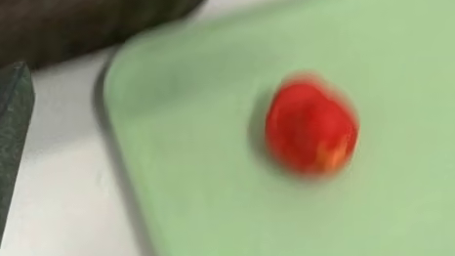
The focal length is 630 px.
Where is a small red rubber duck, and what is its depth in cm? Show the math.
Pixel: (311, 121)
Endpoints: (272, 100), (348, 160)
Apparent span = √((348 − 272)² + (160 − 100)²) = 97 px
Actual span ≈ 4.8 cm
Depth = focal length × actual span ÷ apparent span = 630 × 4.8 ÷ 97 = 31.2 cm
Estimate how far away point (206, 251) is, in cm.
30.0
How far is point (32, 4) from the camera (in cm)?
25.2
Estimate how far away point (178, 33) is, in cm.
34.9
